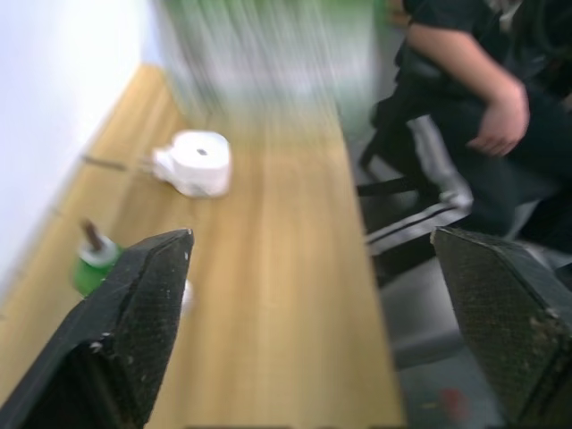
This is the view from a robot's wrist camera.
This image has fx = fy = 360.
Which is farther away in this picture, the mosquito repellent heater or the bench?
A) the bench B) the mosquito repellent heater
B
